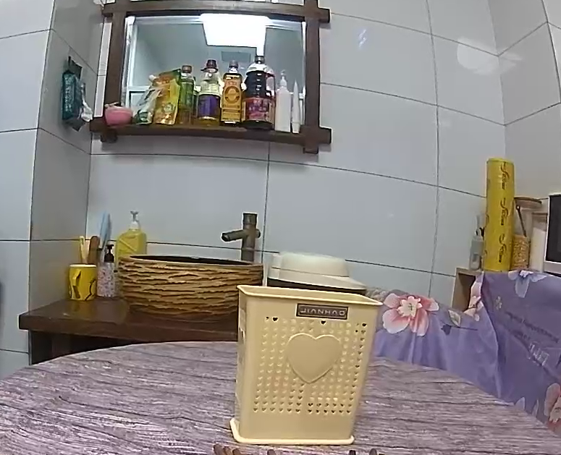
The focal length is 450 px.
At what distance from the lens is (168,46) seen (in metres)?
1.470

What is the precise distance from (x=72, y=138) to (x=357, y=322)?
1.133 meters

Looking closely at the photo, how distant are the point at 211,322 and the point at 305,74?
0.912 metres

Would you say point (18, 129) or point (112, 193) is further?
point (112, 193)

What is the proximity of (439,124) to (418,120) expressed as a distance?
0.273 feet

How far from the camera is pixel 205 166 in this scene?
1449mm

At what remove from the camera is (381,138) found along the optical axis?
4.932ft

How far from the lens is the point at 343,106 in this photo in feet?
4.914

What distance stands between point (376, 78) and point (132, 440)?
4.745 feet

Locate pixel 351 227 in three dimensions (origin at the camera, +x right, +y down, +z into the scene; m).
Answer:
(0.238, -0.007, 1.483)

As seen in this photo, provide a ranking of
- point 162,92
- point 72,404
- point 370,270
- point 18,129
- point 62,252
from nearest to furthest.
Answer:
point 72,404 → point 18,129 → point 62,252 → point 162,92 → point 370,270

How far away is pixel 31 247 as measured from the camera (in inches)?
39.63

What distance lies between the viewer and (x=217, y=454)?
0.372 metres

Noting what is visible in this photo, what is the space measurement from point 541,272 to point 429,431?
30.34 inches

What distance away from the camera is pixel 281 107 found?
1.396 metres

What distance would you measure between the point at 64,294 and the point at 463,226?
1.362 metres

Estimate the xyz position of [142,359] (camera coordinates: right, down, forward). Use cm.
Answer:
(-21.8, 21.0, 66.1)

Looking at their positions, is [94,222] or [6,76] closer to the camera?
[6,76]

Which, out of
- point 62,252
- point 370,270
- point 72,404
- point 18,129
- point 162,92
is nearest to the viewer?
point 72,404

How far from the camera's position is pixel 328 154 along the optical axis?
148.6 cm

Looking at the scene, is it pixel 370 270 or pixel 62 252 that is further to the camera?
pixel 370 270

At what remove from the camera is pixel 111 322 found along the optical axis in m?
0.943

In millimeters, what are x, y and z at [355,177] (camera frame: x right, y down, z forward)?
(257, -174, 1490)
